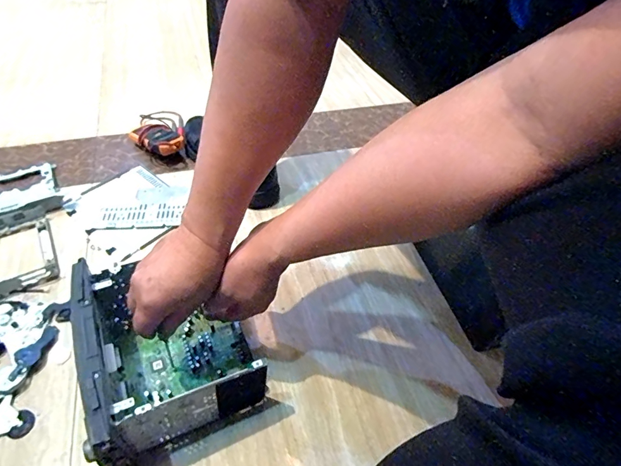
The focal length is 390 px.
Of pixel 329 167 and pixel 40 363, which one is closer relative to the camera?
pixel 40 363

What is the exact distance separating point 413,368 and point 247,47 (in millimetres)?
436

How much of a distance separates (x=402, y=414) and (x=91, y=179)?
0.661 meters

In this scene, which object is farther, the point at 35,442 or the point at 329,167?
the point at 329,167

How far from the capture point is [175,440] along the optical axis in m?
0.436

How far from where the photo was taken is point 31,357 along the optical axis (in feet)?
1.583

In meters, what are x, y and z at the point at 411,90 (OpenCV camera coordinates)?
(0.106, -0.148, 0.412)

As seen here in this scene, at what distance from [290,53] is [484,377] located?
1.532 ft

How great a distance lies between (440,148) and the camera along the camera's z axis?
236 mm

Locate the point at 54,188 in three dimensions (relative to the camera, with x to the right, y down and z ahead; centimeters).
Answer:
(-45.2, -7.8, 67.5)

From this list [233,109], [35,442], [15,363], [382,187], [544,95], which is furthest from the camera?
[15,363]

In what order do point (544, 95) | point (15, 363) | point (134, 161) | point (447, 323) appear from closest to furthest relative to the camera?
point (544, 95) → point (15, 363) → point (447, 323) → point (134, 161)

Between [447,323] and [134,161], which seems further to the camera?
[134,161]

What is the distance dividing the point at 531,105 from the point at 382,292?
43.4 centimetres

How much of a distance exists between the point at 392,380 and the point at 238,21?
44.5cm

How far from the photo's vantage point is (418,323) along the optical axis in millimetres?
575

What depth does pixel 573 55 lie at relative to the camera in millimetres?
175

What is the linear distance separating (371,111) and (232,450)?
30.49 inches

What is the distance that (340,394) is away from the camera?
1.622 ft

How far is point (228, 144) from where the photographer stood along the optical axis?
0.335 meters

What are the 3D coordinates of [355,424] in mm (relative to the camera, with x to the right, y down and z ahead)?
(54, 231, 474)

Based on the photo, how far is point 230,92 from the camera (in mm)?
321

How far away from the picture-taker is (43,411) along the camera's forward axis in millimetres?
450
